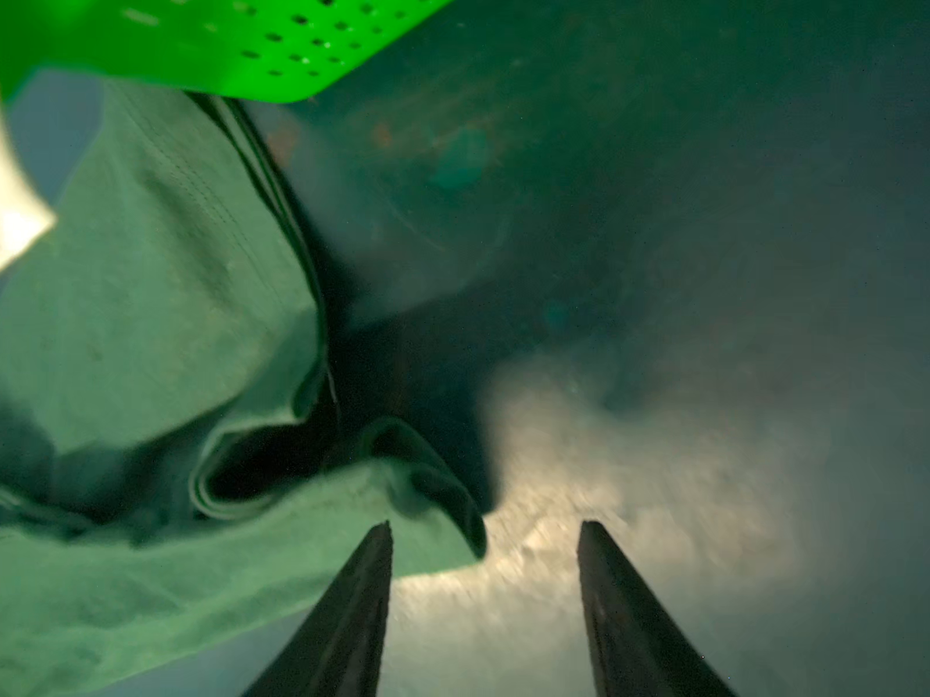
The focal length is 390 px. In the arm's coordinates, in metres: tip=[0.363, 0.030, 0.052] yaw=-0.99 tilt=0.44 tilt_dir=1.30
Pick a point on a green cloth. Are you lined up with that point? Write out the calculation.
Green cloth: pixel (95, 564)
Spot straight below the gripper: (507, 471)
Gap right in the image ≈ -0.183 m
Gap up in the image ≈ -0.060 m
Image right, in the arm's axes = (cos(yaw), sin(yaw)) = (cos(-0.99), sin(-0.99)) = (0.549, -0.836)
Image up, in the arm's axes = (-sin(yaw), cos(yaw)) = (0.836, 0.549)
Move = gap right × image right + gap up × image up = -0.183 × (0.549, -0.836) + (-0.060) × (0.836, 0.549) = (-0.151, 0.120) m
New position = tip + move = (0.363, 0.030) + (-0.151, 0.120) = (0.212, 0.150) m
Distance to move = √((-0.151)² + 0.120²) = 0.193 m
Lined up (within 0.02 m)? 0.193 ≥ 0.02, so no
